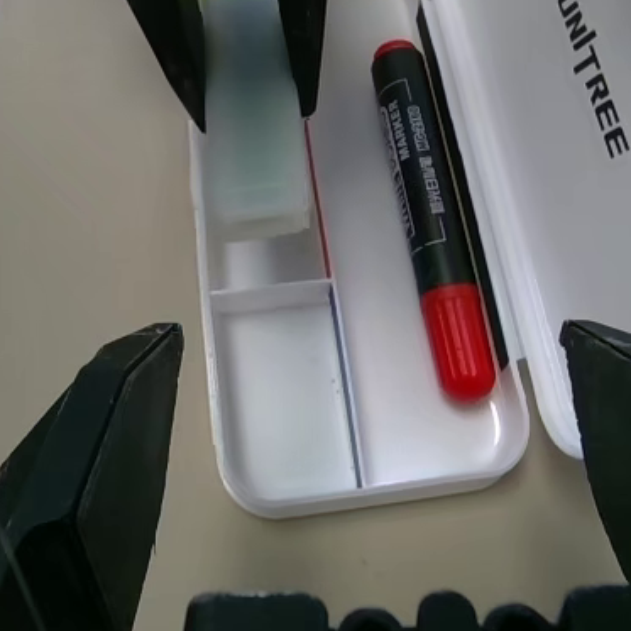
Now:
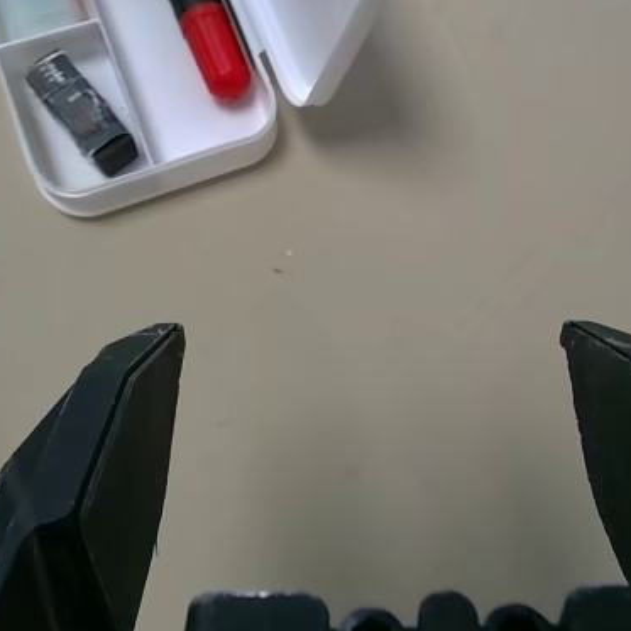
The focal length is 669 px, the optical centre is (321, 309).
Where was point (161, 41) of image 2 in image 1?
[396, 314]
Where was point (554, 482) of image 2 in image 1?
out of view
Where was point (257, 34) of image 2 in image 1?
[519, 336]
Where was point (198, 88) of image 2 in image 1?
[430, 382]
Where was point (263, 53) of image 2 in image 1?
[522, 360]
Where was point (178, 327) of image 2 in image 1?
on the gripper
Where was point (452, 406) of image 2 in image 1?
out of view
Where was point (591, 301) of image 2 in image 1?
out of view
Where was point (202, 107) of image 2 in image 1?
[429, 407]
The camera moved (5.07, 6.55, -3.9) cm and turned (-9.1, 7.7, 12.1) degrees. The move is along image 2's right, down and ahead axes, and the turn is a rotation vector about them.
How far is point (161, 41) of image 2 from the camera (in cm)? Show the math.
In image 1: (396, 314)
Lens distortion: small
Corrected for the turn = (396, 314) rotated by (9.1, -7.7, -12.1) degrees = (295, 201)
Shift in y = 201 - 41 = 160 px
Pixels from centre = 201 - 309 = -108 px
Depth = (focal length * move down - pixels from centre * move ahead) / shift = (669 * 6.55 - (-108) * (-3.9)) / 160 = (4381.95 - 421.2) / 160 = 3960.75 / 160 = 24.8 cm
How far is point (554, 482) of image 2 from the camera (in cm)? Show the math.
In image 1: out of view, so can't triangulate
Estimated depth ~ 22.5 cm
